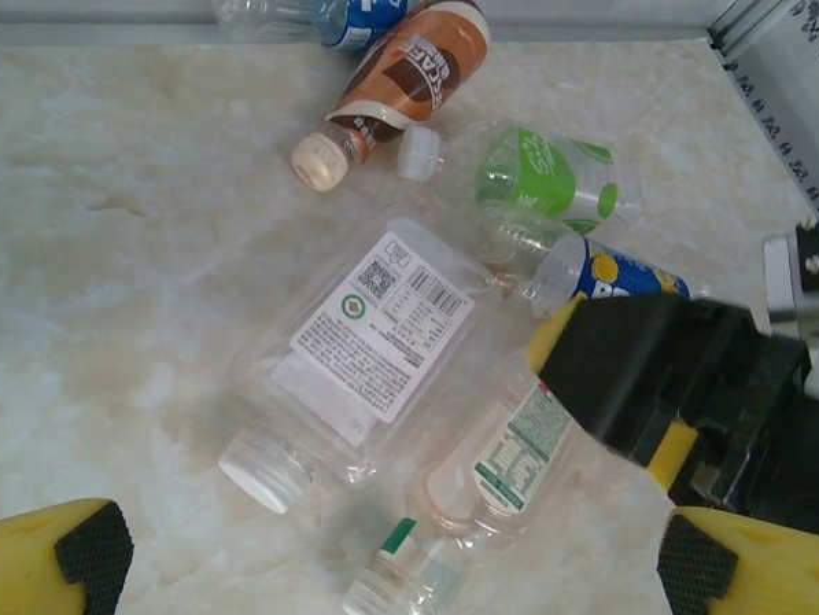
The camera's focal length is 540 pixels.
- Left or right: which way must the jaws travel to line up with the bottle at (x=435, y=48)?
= right
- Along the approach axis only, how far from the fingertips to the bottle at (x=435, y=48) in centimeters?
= 31
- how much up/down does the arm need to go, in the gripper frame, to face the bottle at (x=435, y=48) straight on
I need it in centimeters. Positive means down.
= -8
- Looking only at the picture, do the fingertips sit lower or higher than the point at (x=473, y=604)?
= higher
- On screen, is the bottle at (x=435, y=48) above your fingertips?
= yes
